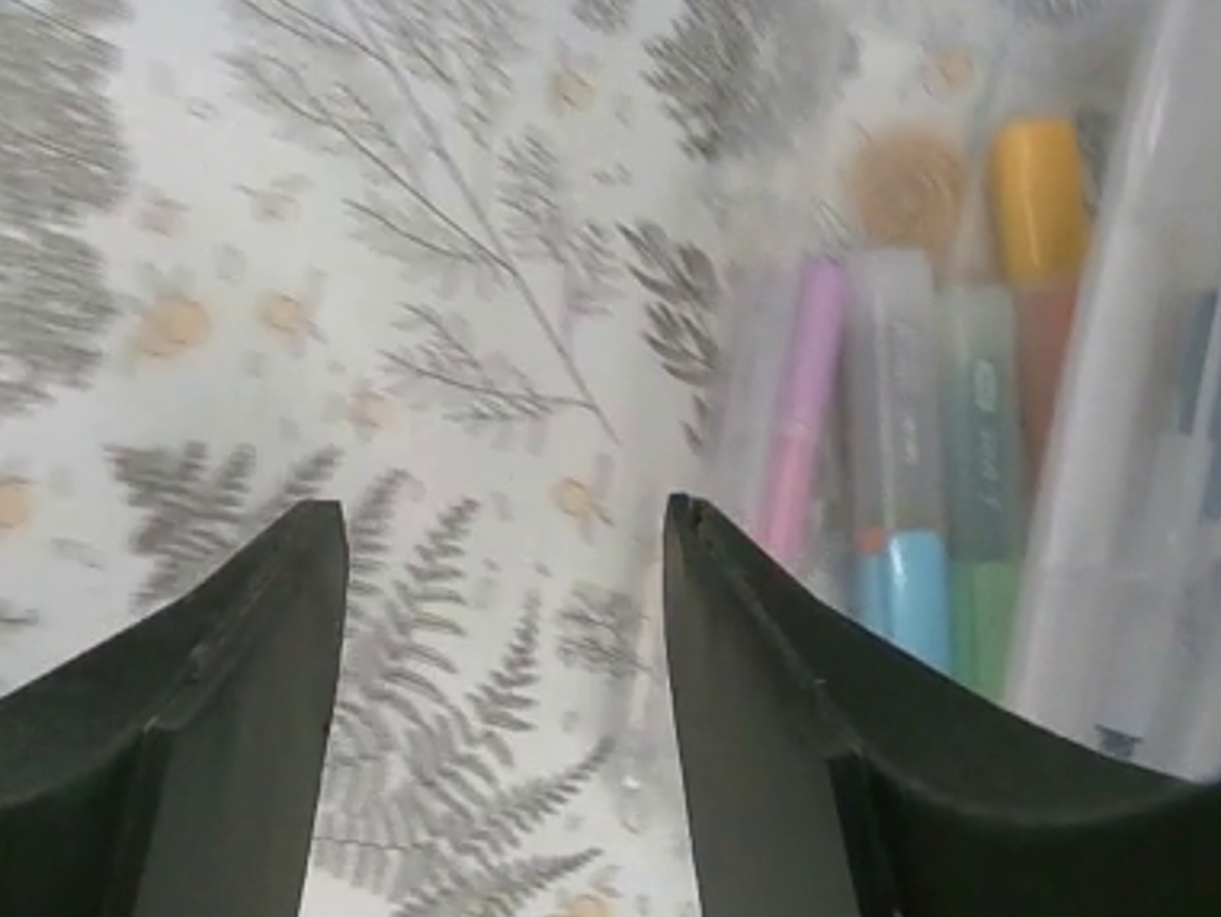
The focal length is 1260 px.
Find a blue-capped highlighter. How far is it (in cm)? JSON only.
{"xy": [892, 306], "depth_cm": 33.0}
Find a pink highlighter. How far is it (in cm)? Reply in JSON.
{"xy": [822, 290], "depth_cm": 32.0}
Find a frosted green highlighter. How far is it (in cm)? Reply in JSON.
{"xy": [979, 360], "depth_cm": 33.2}
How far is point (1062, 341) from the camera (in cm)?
32.7
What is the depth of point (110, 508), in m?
0.301
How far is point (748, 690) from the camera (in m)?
0.096
